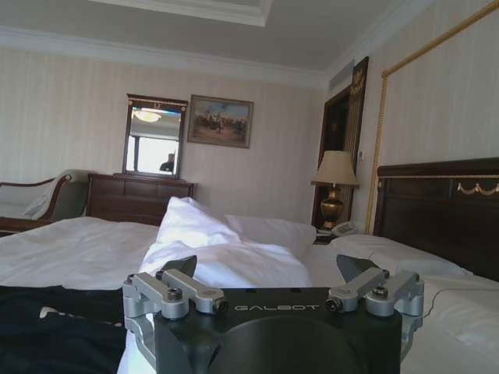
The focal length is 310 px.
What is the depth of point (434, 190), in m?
1.72
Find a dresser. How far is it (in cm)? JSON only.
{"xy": [125, 198], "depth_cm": 336.8}
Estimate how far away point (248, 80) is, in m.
3.91
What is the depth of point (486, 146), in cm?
145.2
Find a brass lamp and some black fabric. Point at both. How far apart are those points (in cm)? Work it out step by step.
Brass lamp: at (335, 171), depth ≈ 266.2 cm
Black fabric: at (79, 339), depth ≈ 60.8 cm
Offset in the image plane ≈ 117.6 cm
Depth offset = 266.2 - 60.8 = 205.4 cm
Total distance = sqrt(offset in the image plane^2 + depth offset^2) = sqrt(117.6^2 + 205.4^2) = 236.7 cm
